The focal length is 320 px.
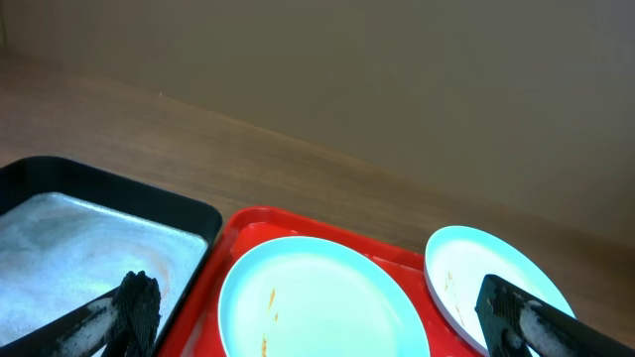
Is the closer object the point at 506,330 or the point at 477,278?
the point at 506,330

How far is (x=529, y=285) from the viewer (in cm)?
40.3

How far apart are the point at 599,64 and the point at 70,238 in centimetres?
77.2

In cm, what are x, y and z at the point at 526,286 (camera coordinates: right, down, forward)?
(26.2, 13.4, 40.1)

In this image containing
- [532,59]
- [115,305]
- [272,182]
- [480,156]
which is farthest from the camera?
[480,156]

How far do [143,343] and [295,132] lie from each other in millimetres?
545

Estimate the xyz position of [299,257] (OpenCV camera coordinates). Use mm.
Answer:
(-20, 81, 336)

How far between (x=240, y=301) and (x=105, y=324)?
215mm

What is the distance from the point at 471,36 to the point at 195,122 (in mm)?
475

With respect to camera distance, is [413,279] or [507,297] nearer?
[507,297]

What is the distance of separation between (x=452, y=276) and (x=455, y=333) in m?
0.074

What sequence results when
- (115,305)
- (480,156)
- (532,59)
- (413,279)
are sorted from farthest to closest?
(480,156), (532,59), (413,279), (115,305)

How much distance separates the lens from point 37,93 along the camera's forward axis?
1.495ft

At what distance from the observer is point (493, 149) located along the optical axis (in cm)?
61.8

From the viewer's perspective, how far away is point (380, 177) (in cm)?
59.8

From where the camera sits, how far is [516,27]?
50.9cm

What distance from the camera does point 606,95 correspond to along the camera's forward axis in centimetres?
56.0

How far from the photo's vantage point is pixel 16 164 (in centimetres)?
28.4

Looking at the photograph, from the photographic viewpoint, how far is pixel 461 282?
1.257 feet

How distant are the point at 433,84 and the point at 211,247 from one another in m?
0.458

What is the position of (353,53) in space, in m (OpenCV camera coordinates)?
(0.059, -0.212, 0.538)

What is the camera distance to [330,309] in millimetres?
300
